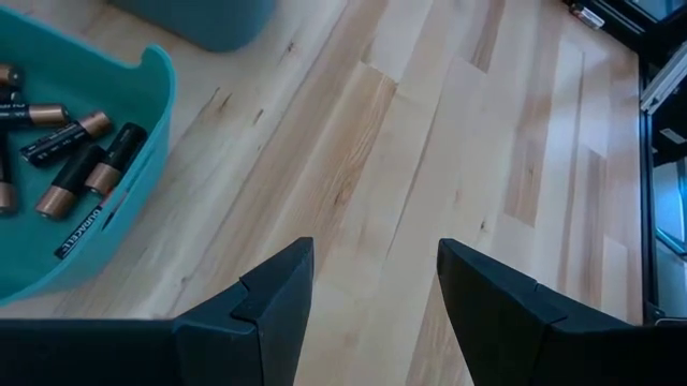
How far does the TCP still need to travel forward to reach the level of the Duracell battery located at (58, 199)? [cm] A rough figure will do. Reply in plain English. Projected onto the approach axis, the distance from the fingertips to the Duracell battery located at (58, 199) comes to 9 cm.
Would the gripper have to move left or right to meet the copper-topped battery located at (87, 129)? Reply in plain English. The copper-topped battery located at (87, 129) lies to the gripper's left.
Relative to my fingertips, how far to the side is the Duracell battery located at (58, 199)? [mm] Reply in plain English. To be in line with the Duracell battery located at (58, 199), the fingertips should slide 176 mm to the left.
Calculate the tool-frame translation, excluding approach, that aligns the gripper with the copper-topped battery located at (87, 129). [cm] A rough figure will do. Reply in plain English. The sideways and vertical offset from the gripper's axis to the copper-topped battery located at (87, 129) is 17 cm to the left and 2 cm up.
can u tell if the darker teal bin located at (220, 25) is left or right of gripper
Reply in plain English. The lateral correction needed for the darker teal bin located at (220, 25) is to the left.
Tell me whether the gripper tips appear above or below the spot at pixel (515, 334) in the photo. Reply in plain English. In the photo, the gripper tips are above the spot at pixel (515, 334).
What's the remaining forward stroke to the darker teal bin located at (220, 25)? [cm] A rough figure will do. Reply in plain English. The forward distance from the fingertips along the gripper's pointing direction to the darker teal bin located at (220, 25) is 17 cm.
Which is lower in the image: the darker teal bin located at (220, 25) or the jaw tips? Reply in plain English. In the image, the jaw tips appear lower than the darker teal bin located at (220, 25).
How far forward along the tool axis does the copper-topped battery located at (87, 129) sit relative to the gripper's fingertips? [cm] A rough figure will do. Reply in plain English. Counting only the direction the gripper points, the copper-topped battery located at (87, 129) is ahead of the jaw tips by 12 cm.
